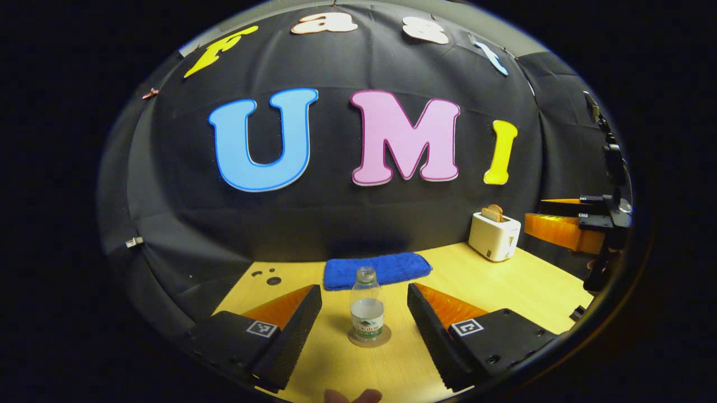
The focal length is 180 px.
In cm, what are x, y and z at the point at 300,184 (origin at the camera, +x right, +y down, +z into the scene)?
(-15.7, -6.1, 46.2)

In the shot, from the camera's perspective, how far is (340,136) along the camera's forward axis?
431mm

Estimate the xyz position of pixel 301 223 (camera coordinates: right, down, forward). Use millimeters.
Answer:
(-172, 63, 510)

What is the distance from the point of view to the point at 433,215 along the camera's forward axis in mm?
568

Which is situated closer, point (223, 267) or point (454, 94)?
point (454, 94)

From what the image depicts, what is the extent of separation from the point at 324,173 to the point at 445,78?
1.774 feet

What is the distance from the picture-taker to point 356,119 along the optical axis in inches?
16.64

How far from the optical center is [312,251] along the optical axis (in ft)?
1.845

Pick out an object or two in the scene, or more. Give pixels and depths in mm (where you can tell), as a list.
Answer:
- round brown coaster (380, 340)
- clear water bottle (366, 304)
- folded blue towel (380, 269): 536 mm
- table (526, 280)
- white toaster (494, 235): 488 mm

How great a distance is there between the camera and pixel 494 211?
0.542m

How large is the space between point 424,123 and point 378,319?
547 mm

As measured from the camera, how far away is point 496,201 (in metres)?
0.587

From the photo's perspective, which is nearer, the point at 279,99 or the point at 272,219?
the point at 279,99

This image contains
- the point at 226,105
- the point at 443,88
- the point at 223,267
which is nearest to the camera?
the point at 226,105

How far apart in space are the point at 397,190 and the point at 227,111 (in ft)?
1.907

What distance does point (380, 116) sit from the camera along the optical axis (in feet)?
1.388

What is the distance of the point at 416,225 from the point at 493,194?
1.211 ft

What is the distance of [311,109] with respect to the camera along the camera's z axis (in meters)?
0.394
